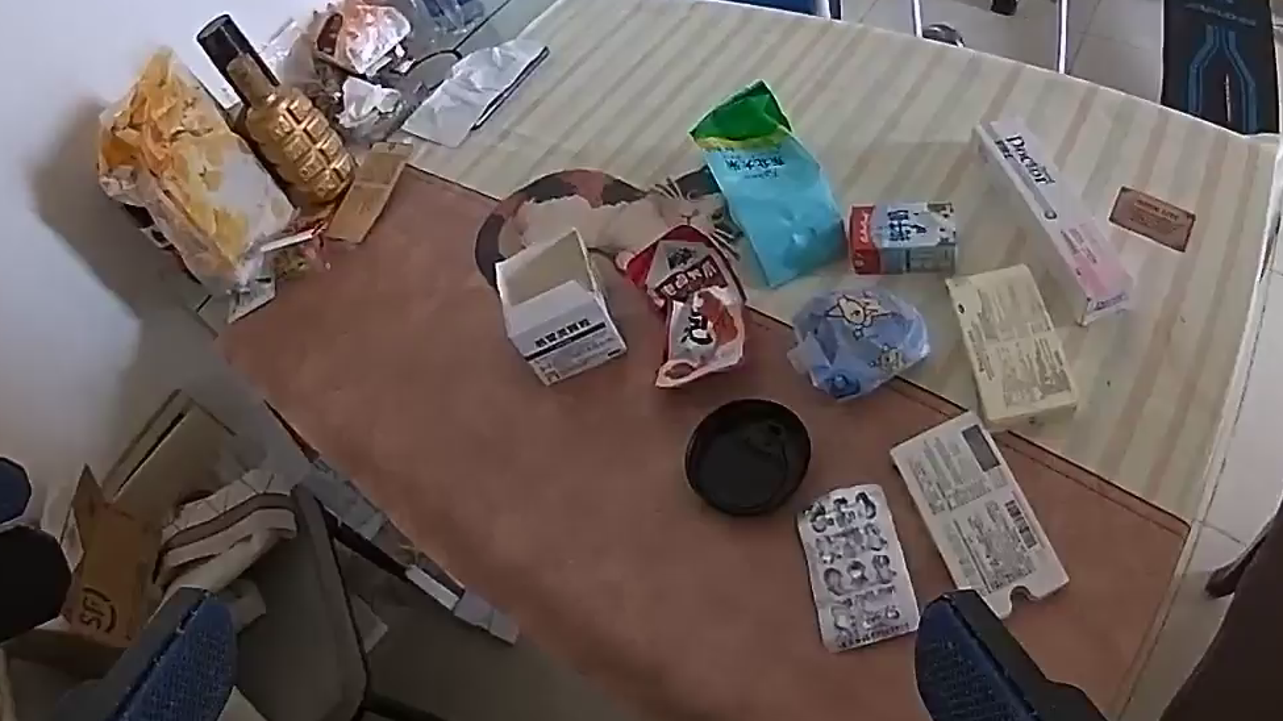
To end up at the flattened white box at column 978, row 509, should the teal bag at column 767, row 194 be nudged left or right?
A. left
B. right

B

In the photo, is the teal bag at column 767, row 194 right or left of the open white box at column 557, row 312?
A. left
B. right

B

Relative to the flattened white box at column 978, row 509, which way is the red snack packet in the photo: right or left?
A. left
B. right

A

The blue wrapper doesn't move. Which way, right or left, does the open white box at column 557, row 312 need to travel in the image to reach it?
A. left
B. right

B

From the camera's view, compared with the flattened white box at column 978, row 509, is the black lid right or left?
A. right
B. left

B

The open white box at column 557, row 312 is where the blister pack has to end up. Which way does it move, left or right?
A. right
B. left

B

